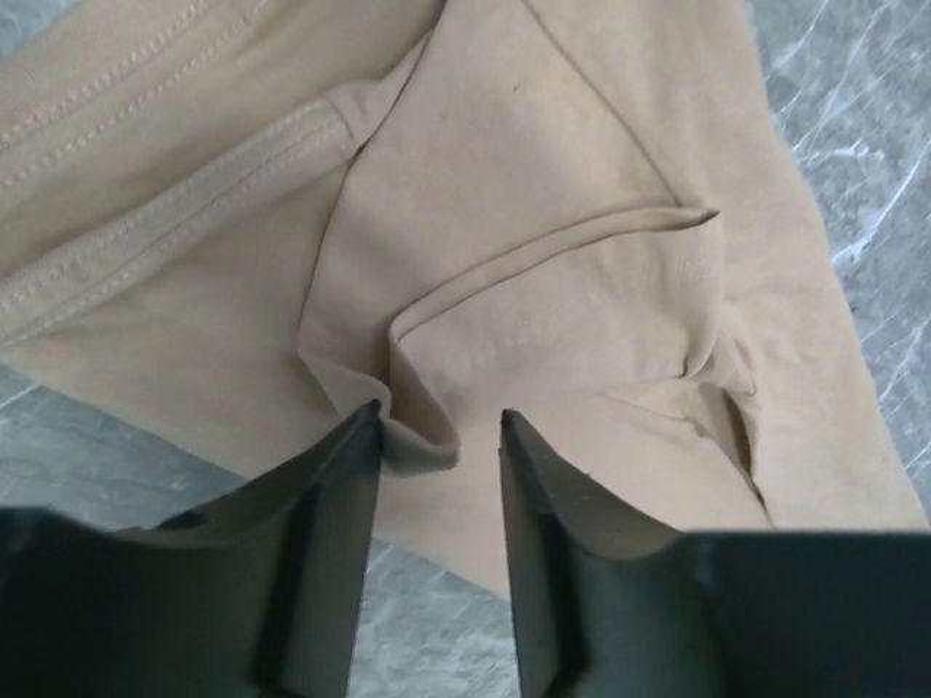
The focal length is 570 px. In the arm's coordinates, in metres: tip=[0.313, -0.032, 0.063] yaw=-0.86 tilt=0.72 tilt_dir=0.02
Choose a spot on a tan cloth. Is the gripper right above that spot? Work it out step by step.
Tan cloth: pixel (570, 233)
Spot straight below the gripper: (384, 370)
Gap right in the image: about 0.072 m
Gap up in the image: about 0.039 m
Image right, in the arm's axes = (cos(yaw), sin(yaw)) = (cos(-0.86), sin(-0.86)) = (0.652, -0.758)
Image up, in the arm's axes = (-sin(yaw), cos(yaw)) = (0.758, 0.652)
Move = gap right * image right + gap up * image up = 0.072 * (0.652, -0.758) + 0.039 * (0.758, 0.652) = (0.077, -0.029) m
Goal = tip + move = (0.313, -0.032) + (0.077, -0.029) = (0.390, -0.061) m
Distance to move = sqrt(0.077^2 + (-0.029)^2) = 0.082 m
Lined up (within 0.02 m)? 0.082 >= 0.02, so no
